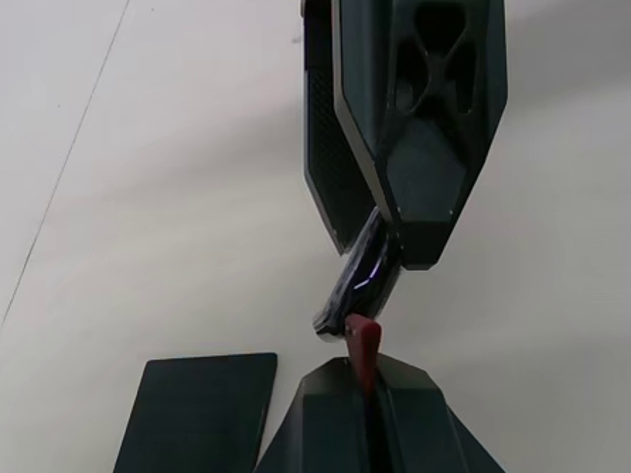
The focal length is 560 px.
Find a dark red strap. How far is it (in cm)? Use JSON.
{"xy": [362, 339], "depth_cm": 8.3}
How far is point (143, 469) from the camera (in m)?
0.225
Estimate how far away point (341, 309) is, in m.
0.104
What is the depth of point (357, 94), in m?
0.088
